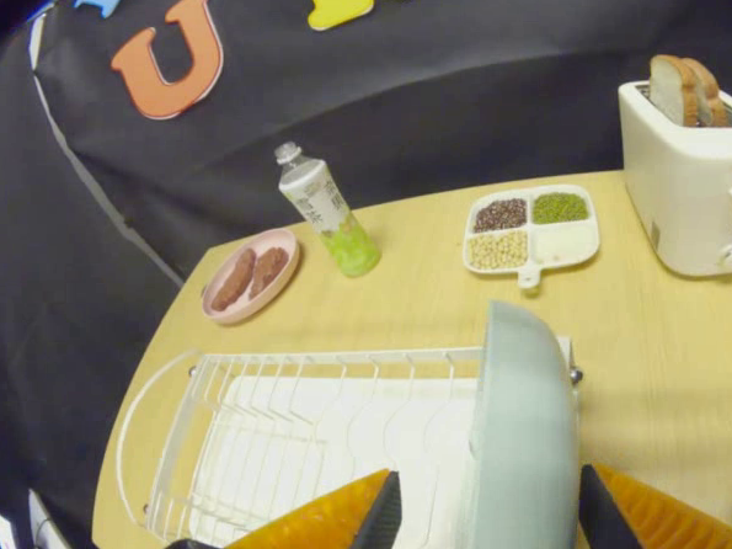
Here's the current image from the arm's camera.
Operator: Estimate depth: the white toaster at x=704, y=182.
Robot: 21.7 cm
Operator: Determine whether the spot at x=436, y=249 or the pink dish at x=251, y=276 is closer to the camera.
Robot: The spot at x=436, y=249
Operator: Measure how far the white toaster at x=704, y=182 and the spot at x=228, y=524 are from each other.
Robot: 56.7 cm
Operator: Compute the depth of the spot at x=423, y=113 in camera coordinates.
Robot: 54.9 cm
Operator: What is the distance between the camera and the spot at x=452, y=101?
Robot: 51.9 cm
